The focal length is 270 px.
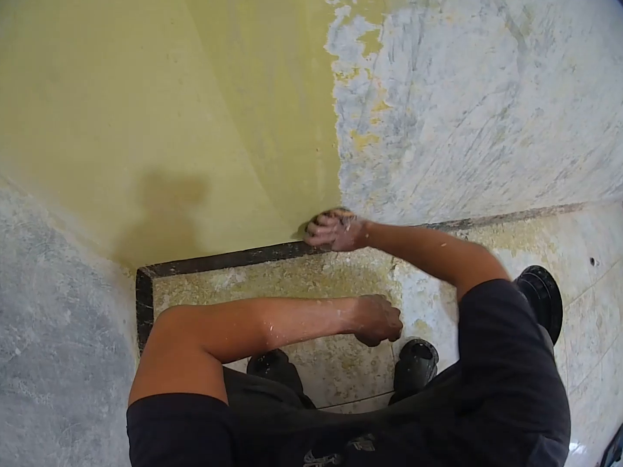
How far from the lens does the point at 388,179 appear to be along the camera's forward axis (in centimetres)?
48.0

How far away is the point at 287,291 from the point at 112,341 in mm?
488

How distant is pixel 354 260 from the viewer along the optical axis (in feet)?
2.49

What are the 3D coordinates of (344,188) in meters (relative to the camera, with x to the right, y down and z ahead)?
(0.061, -0.083, 0.488)

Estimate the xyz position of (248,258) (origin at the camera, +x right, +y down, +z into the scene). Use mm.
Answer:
(-174, 69, 720)

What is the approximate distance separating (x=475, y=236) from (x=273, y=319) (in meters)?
0.80

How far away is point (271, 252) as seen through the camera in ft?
2.33

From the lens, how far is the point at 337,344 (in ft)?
2.19

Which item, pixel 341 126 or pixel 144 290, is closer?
pixel 341 126

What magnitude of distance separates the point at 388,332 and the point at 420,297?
39.8 cm

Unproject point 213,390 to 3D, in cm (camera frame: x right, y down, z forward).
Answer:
(-8.5, 14.1, 19.7)

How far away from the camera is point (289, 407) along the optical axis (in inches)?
12.21

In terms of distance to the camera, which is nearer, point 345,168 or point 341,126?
point 341,126

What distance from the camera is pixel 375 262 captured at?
0.76 m

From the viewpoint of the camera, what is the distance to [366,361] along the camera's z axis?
25.49 inches

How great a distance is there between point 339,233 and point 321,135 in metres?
0.24

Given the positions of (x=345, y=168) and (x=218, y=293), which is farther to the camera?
(x=218, y=293)

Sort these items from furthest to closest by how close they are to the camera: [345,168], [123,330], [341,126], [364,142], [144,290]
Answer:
[144,290], [123,330], [345,168], [364,142], [341,126]

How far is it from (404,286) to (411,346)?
0.577ft

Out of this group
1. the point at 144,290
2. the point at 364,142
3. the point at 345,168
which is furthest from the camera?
the point at 144,290

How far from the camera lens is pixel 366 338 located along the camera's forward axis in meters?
0.38

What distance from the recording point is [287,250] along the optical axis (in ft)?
2.34

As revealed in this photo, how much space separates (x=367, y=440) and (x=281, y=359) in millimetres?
426
